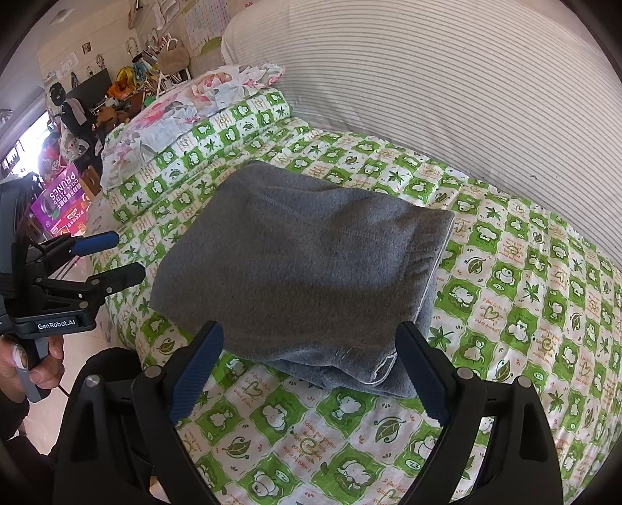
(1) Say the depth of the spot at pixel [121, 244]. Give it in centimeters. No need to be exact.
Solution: Around 35 centimeters.
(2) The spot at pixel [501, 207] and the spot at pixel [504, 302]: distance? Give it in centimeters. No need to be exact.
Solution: roughly 15 centimeters
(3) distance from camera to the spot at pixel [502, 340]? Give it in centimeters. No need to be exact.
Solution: 16 centimeters.
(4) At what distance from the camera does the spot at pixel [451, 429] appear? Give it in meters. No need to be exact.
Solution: Maybe 0.04 meters.
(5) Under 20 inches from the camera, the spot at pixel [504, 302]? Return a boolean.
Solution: True
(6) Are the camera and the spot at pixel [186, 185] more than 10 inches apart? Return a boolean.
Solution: True
